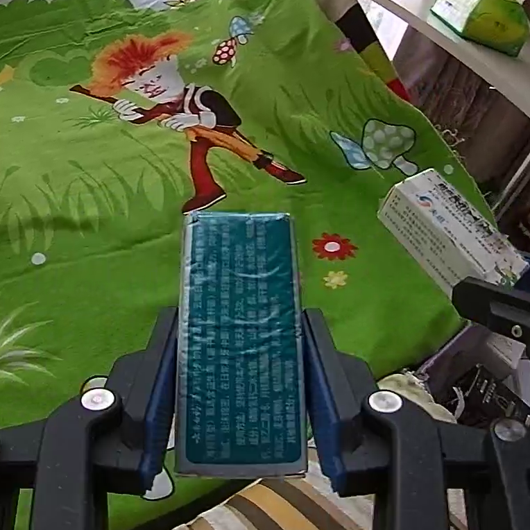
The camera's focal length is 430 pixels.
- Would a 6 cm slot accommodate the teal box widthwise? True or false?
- true
